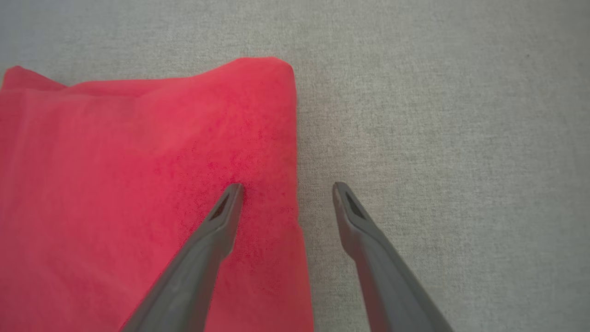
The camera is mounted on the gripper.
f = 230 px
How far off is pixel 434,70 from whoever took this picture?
About 15.2 cm.

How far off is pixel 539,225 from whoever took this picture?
About 13.0 cm.

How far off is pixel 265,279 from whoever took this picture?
About 11.7 cm.

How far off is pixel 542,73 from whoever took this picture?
About 14.9 cm.

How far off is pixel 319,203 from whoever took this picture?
About 14.1 cm.

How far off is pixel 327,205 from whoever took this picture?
About 14.0 cm.

